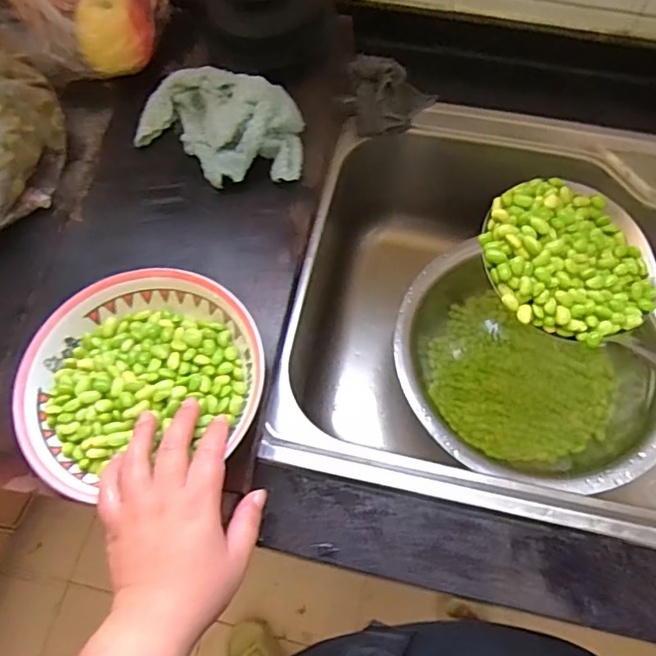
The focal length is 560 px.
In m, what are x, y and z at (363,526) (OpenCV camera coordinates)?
(0.028, 0.159, 0.448)

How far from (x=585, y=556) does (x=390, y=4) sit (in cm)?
61.0

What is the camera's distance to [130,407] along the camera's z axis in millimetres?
410

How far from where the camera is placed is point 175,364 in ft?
1.413

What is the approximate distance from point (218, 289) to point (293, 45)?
32.9cm

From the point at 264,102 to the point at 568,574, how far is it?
1.608 feet

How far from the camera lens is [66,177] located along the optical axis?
55.3 centimetres

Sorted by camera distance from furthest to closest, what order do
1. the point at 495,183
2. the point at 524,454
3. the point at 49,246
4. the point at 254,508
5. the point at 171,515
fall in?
1. the point at 495,183
2. the point at 524,454
3. the point at 49,246
4. the point at 254,508
5. the point at 171,515

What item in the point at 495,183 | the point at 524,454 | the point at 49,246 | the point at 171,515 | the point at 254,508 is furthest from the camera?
the point at 495,183

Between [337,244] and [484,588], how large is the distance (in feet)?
1.348

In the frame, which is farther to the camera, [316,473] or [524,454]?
[524,454]

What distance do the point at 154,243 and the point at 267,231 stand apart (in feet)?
0.355

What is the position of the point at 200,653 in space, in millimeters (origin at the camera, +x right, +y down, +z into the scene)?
(-240, 614, 1051)

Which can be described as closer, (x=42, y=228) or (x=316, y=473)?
(x=316, y=473)

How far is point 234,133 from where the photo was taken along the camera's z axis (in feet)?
1.774

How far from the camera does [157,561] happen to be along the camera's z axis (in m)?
0.335

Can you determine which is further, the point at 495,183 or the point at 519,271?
the point at 495,183

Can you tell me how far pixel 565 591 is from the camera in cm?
42.9

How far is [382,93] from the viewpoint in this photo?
60.4cm

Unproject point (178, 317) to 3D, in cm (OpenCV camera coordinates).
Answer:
(-12.4, -0.9, 46.2)

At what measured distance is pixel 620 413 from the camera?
631 mm

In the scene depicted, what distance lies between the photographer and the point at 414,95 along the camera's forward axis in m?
0.634

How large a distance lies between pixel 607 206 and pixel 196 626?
1.481 feet
